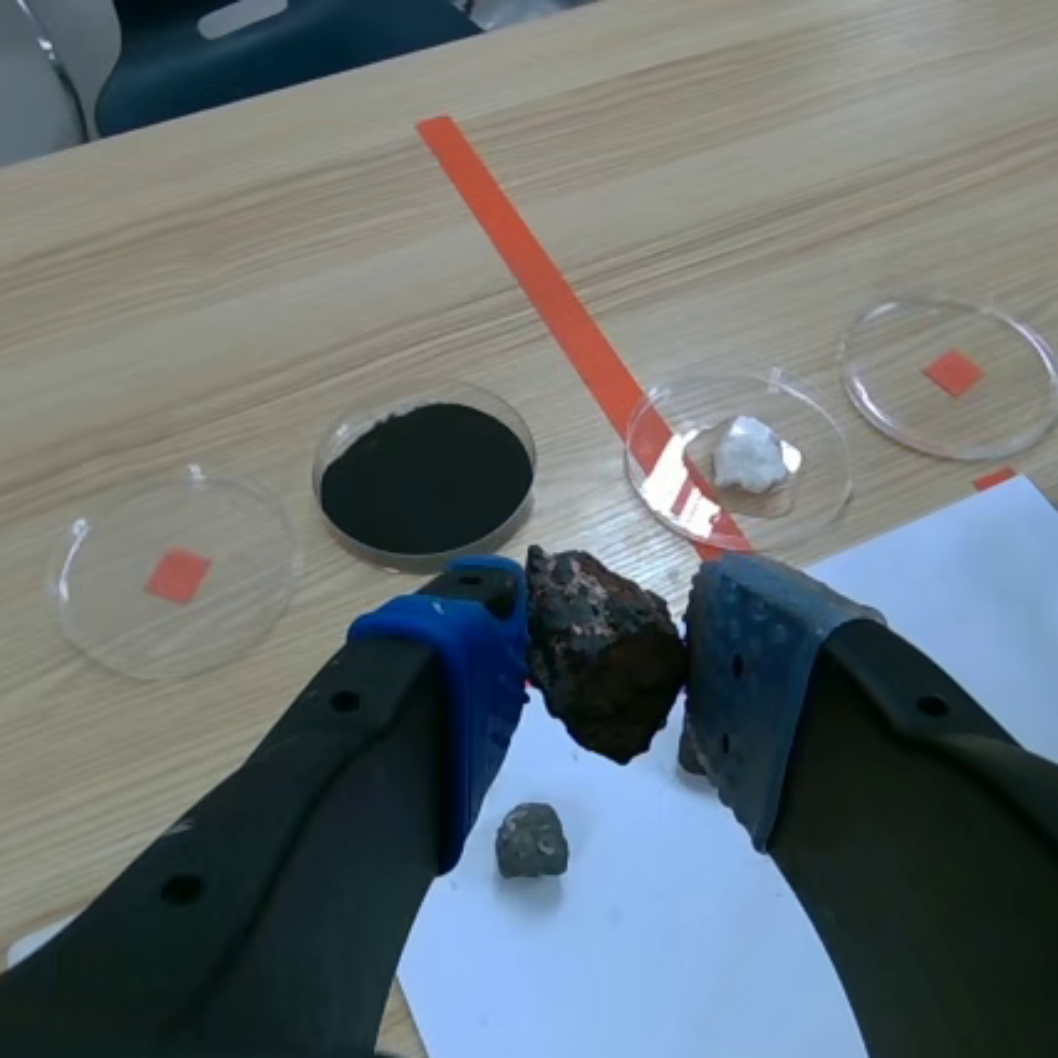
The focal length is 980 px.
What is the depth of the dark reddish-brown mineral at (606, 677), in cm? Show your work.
Physical size ~ 2.9 cm
Opposite edges: (604, 564), (609, 759)
Size in the image = sqrt((609 - 604)**2 + (759 - 564)**2) = 195 px
Distance = focal length * physical size / size in the image = 980 * 2.9 / 195 = 14.6 cm
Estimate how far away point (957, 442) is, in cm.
39.9
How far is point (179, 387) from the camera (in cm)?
42.4
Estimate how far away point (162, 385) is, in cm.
42.4
